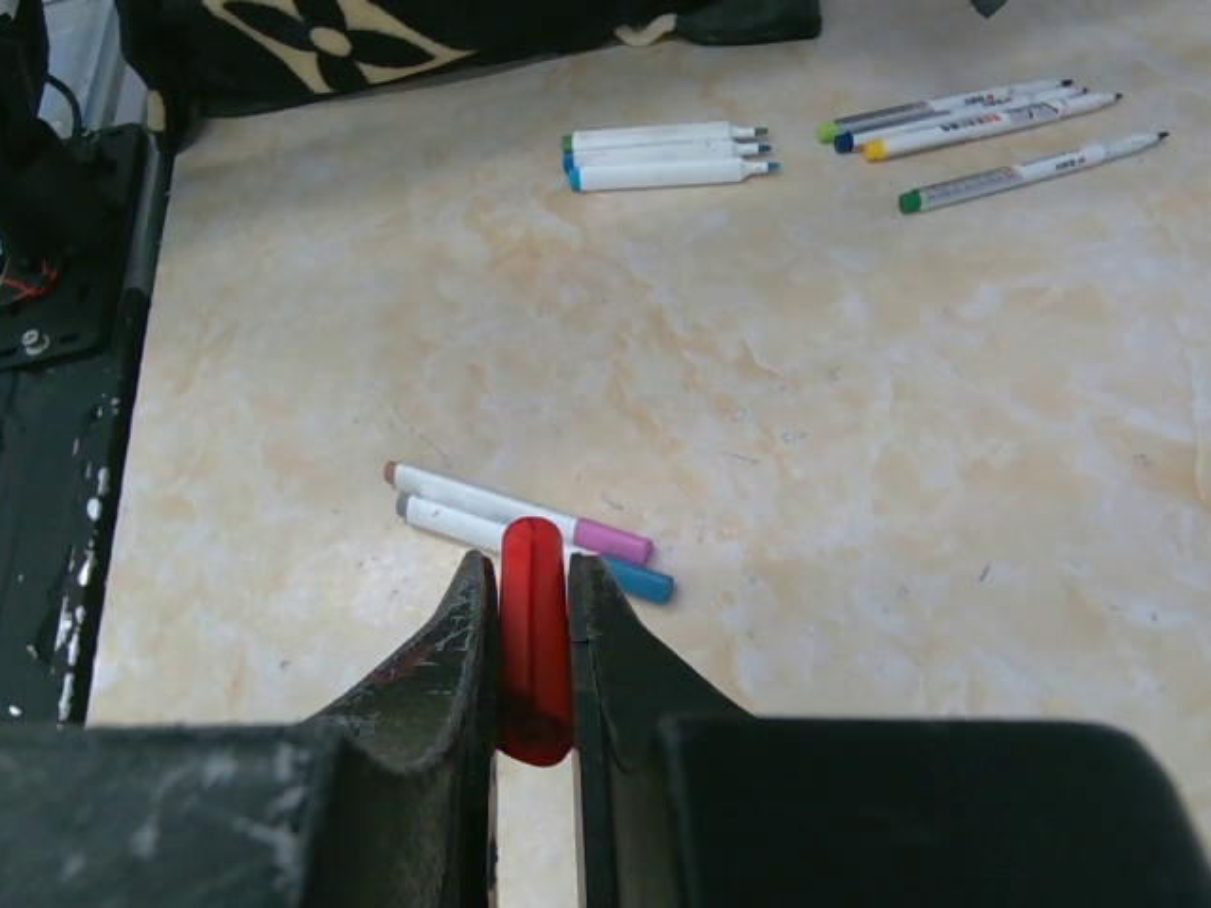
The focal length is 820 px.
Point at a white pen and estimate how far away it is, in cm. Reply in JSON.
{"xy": [1092, 156], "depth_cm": 40.2}
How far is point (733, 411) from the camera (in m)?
0.359
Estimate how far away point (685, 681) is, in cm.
8.9
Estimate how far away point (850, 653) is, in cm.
29.8
